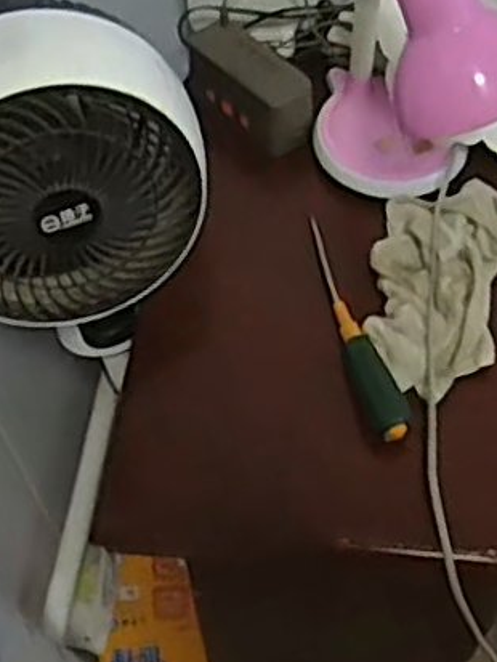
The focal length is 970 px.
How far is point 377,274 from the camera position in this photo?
2.710ft

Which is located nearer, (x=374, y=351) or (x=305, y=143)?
(x=374, y=351)

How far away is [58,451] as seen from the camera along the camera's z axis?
4.337ft

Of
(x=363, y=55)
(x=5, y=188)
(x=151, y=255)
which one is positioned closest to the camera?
(x=5, y=188)

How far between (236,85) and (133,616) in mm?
849

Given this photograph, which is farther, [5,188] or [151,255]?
[151,255]

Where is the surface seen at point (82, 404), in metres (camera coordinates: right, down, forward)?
(-0.231, 0.102, 1.362)

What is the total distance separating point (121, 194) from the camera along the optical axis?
74.8 cm

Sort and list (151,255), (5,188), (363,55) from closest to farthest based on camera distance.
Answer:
(5,188), (151,255), (363,55)

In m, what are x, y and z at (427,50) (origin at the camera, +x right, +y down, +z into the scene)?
(0.124, -0.195, 0.664)

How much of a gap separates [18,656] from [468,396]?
19.06 inches

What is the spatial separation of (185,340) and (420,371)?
20.3cm

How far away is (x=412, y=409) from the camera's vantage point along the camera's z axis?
758mm

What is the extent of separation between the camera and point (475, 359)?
0.776 metres

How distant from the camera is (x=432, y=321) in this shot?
0.779m

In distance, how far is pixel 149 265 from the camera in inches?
31.88

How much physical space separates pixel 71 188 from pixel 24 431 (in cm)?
59.5

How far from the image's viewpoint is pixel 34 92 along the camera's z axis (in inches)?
26.50

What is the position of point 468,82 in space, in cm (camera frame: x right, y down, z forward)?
(15.4, -17.4, 66.8)

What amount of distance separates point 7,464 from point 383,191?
0.572 metres

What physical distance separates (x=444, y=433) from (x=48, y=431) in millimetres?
697

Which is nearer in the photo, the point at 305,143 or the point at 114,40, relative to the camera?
the point at 114,40

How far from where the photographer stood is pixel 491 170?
881 mm
